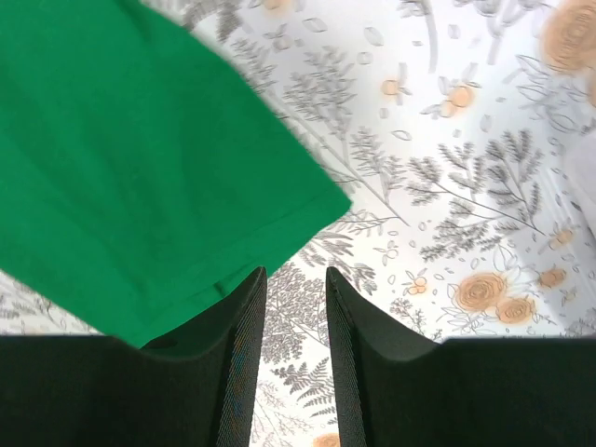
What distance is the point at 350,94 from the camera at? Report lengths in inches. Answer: 8.2
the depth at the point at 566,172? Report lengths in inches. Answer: 9.1
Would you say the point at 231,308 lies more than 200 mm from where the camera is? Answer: no
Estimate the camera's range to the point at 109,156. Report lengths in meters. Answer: 0.222
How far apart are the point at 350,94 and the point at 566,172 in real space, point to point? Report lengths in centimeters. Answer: 14.9
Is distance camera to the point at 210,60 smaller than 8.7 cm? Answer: no
